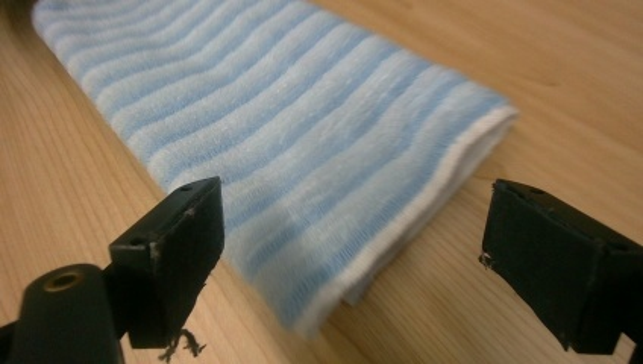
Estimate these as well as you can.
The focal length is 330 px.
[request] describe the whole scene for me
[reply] A folded towel lies flat on a light wooden surface, running from the upper left towards the middle of the view. Two black gripper fingers come in from the left and right edges, open and not holding anything. The image is a bit blurry in places.
[request] what depth is the towel at (288, 129) at
Measure in cm.
[reply] 16.9 centimeters.
[request] Tell me which of the point at (190, 15) and the point at (552, 106) is more distant from the lens.
[reply] The point at (190, 15).
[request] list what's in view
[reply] A folded towel, a wooden surface and two dark gripper fingers.
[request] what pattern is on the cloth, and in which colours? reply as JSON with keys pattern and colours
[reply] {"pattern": "stripes", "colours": ["blue", "white"]}
